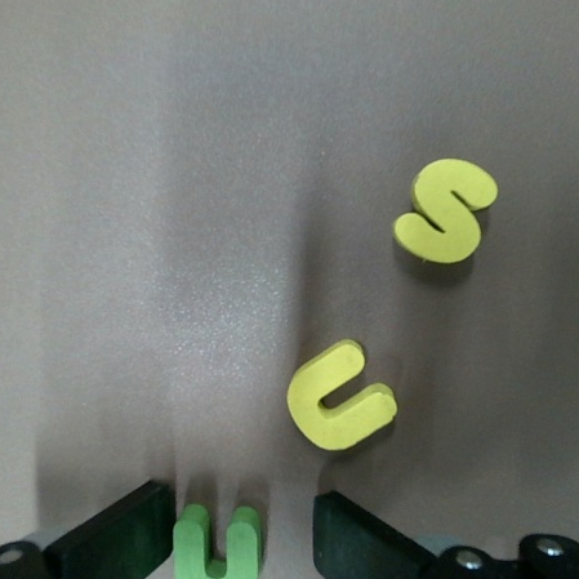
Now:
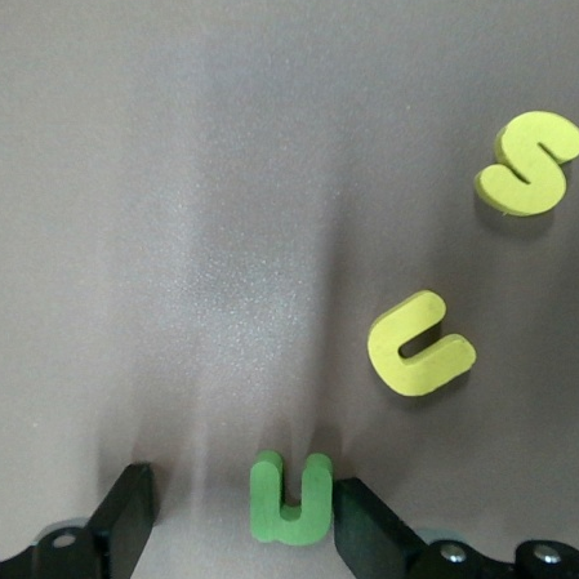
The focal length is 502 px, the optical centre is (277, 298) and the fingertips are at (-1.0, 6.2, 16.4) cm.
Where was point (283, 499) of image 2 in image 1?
[209, 556]
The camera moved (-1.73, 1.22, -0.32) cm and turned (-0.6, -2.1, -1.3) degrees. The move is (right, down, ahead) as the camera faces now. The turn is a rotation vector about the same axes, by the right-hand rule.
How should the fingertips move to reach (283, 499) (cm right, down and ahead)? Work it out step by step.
Match in image 1: (209, 556)
Lens distortion: small
Corrected for the turn = (209, 556) rotated by (0.6, 2.1, 1.3) degrees = (222, 547)
Shift in x = 222 - 283 = -61 px
Pixels from centre = 222 - 277 = -55 px
Depth = (focal length · move right - pixels from centre · move ahead) / shift = (502 · (-1.73) - (-55) · (-0.32)) / (-61) = (-868.46 - 17.6) / (-61) = -886.06 / (-61) = 14.5 cm
Right of the camera = (x - centre x) · depth / focal length = (283 - 277) · 14.5 / 502 = 0.2 cm
Down from the camera = (y - centre y) · depth / focal length = (499 - 298) · 14.5 / 502 = 5.8 cm
Offset = (right, down, depth) - fingertips = (0.2, 5.8, 14.5) - (-1.0, 6.2, 16.4) = (1.2, -0.4, -1.9) cm
Between the fingers? yes
